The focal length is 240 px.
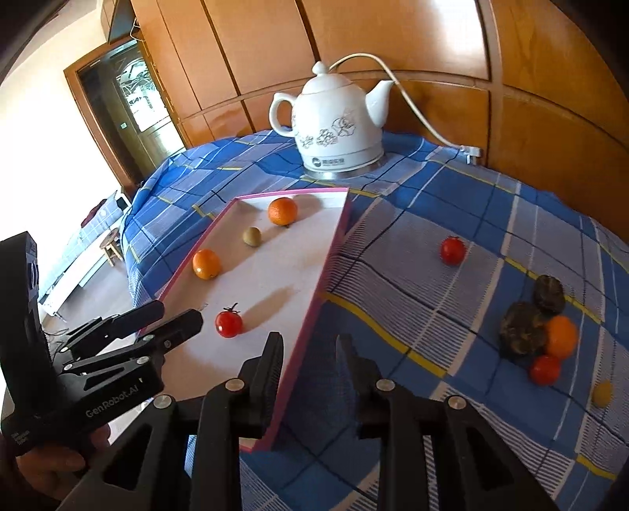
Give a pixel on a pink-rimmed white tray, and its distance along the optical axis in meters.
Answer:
[330, 248], 0.227 meters

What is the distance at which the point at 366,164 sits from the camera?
360 mm

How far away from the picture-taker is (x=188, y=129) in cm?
110.9

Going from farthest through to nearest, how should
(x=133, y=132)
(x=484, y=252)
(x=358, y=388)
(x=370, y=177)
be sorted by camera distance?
(x=133, y=132) > (x=370, y=177) > (x=484, y=252) > (x=358, y=388)

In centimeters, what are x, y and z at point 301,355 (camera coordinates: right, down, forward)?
(-0.7, 6.6, 18.8)

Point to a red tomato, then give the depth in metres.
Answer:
[228, 323], 0.211 metres

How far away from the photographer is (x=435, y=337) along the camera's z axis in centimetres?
18.0

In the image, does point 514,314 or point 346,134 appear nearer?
point 514,314

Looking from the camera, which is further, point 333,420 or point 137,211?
point 137,211

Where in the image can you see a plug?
[471,151]

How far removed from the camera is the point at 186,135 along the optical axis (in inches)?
46.35

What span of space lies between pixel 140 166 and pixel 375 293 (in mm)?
4433

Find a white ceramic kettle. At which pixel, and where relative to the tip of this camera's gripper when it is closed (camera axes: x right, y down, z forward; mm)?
[337, 126], offset (40, -254, 178)

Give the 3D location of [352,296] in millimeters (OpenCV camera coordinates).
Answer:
(39, 20, 221)

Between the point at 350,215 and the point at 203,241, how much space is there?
204 mm

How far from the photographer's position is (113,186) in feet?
5.864

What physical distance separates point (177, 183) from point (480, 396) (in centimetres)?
84.7

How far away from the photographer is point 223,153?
2.246 ft

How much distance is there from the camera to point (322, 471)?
0.130 meters

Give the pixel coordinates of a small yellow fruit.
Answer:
(601,394)

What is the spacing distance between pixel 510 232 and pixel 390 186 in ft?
0.596

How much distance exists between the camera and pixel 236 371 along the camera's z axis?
20.0 cm
